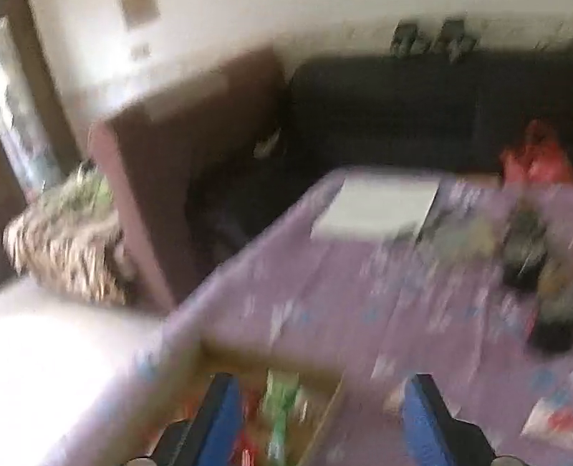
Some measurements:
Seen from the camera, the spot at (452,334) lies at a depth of 0.49 m.
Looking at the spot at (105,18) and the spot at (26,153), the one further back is the spot at (26,153).
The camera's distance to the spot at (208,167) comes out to 1.71 m.
